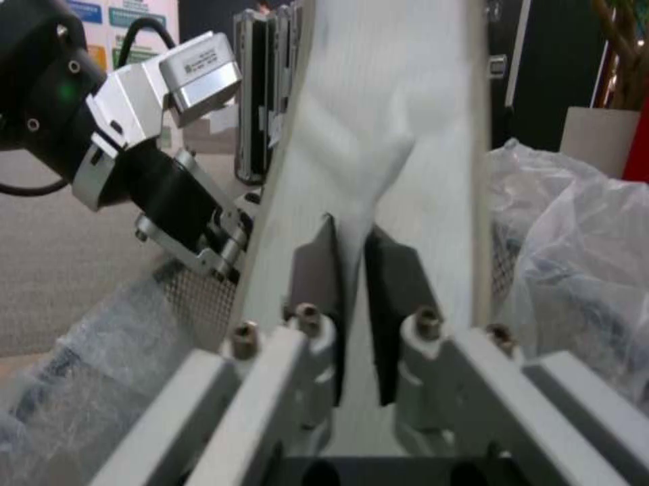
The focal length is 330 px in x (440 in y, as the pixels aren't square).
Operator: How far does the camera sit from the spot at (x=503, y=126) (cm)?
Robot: 201.0 cm.
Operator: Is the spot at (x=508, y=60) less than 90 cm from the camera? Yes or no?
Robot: No.
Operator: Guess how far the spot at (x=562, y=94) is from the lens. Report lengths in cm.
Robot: 214.9 cm.
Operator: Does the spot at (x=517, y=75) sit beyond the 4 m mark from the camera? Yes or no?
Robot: No.
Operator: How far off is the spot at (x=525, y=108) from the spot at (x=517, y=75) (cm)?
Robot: 18.2 cm.
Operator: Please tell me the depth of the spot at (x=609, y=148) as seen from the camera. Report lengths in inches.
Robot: 53.3 in.
